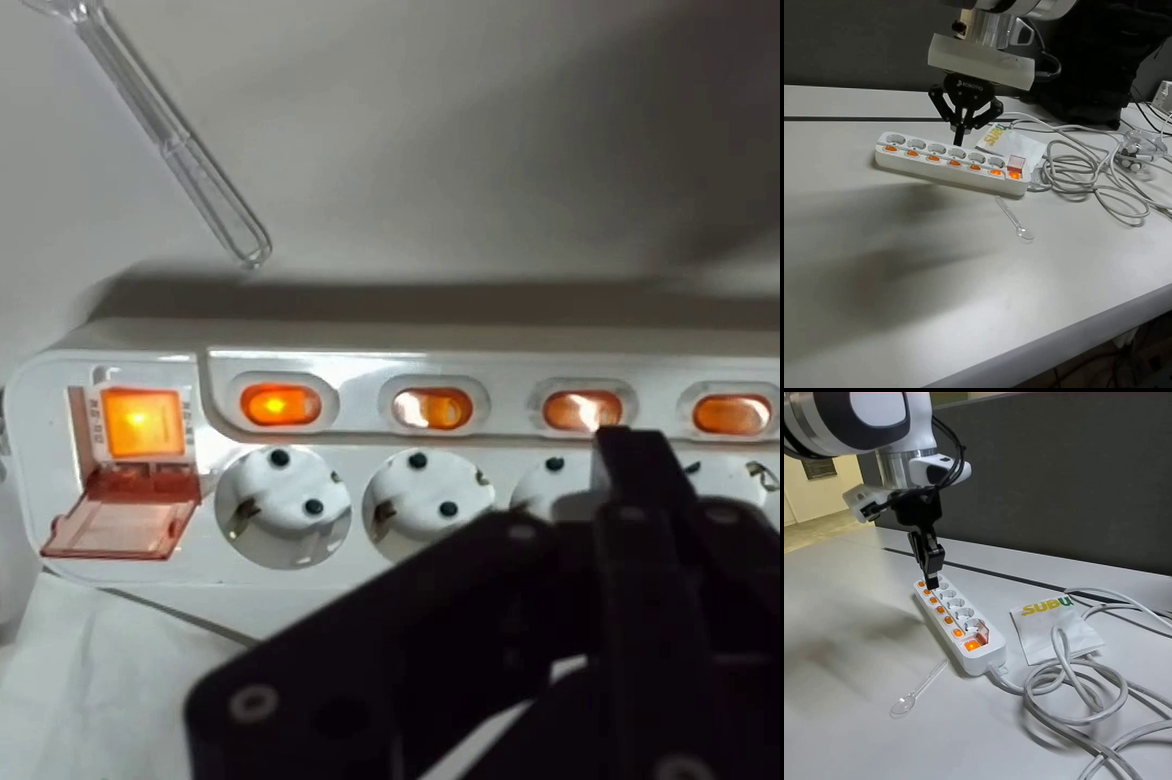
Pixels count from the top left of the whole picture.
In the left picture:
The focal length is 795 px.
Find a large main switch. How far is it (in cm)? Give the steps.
Location: (143, 423)
Endpoints: (103, 426), (184, 419)
Span in pixels = sqrt((184 - 103)^2 + (426 - 419)^2) = 81 px
True span: about 2.3 cm
Distance from the camera = focal length * true span / span in pixels = 795 * 2.3 / 81 = 22.6 cm
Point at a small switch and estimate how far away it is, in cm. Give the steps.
Location: (282, 403)
Endpoints: (240, 405), (322, 405)
Span in pixels = 322 - 240 = 82 px
True span: about 2.2 cm
Distance from the camera = focal length * true span / span in pixels = 795 * 2.2 / 82 = 21.3 cm
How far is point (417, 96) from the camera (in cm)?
22.6
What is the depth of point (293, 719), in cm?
8.3
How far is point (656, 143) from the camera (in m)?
0.231
